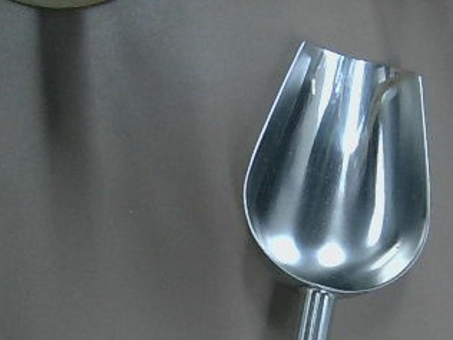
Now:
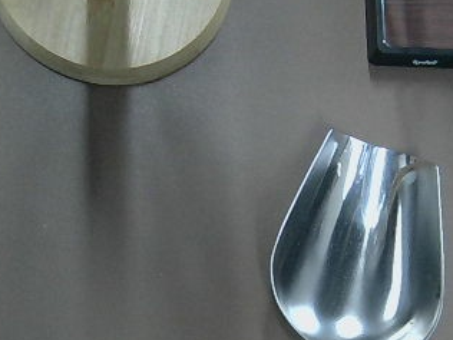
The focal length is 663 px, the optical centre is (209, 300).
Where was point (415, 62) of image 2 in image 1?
out of view
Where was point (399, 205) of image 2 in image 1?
[380, 123]
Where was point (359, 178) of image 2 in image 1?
[335, 96]
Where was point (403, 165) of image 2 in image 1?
[383, 79]
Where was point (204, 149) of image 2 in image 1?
[168, 73]
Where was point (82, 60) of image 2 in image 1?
out of view
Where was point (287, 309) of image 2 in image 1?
[264, 239]
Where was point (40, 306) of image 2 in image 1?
[4, 252]
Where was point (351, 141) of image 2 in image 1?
[326, 54]
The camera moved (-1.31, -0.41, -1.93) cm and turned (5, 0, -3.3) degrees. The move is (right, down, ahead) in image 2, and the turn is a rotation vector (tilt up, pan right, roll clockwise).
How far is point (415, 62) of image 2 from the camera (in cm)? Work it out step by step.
Same point in image 1: out of view, so can't triangulate
Depth by eye ≈ 41.7 cm
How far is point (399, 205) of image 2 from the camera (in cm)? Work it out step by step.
Same point in image 1: (380, 123)
Lens distortion: small
Without the rotation = (380, 123) rotated by (-5, 0, 3.3) degrees = (385, 194)
Shift in x = 385 - 399 = -14 px
Pixels from centre = 385 - 209 = 176 px
Depth = (focal length * move right - pixels from centre * move ahead) / shift = (663 * (-1.31) - 176 * (-1.93)) / (-14) = (-868.53 - (-339.68)) / (-14) = -528.85 / (-14) = 37.8 cm
